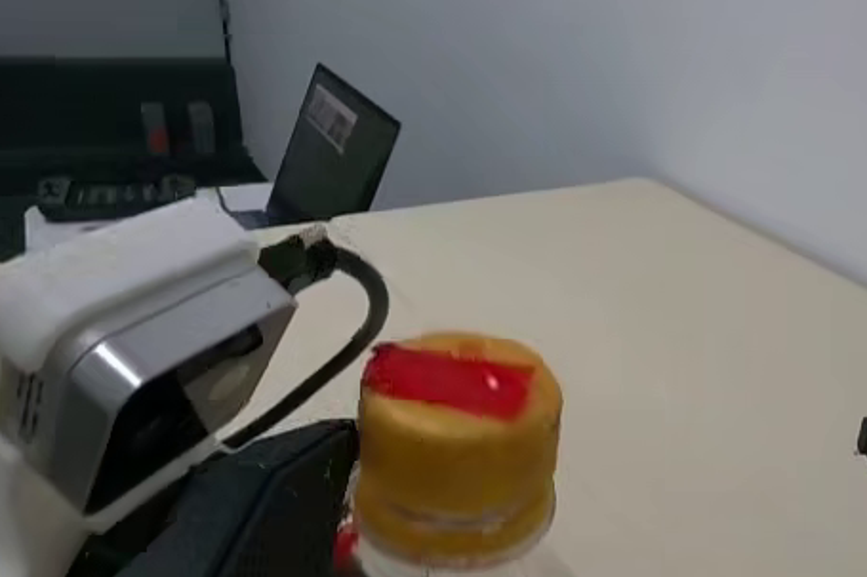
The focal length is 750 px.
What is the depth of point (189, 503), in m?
0.07
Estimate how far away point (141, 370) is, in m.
0.12
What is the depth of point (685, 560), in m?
0.36
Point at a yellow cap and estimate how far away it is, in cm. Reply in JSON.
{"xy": [456, 475], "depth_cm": 10.2}
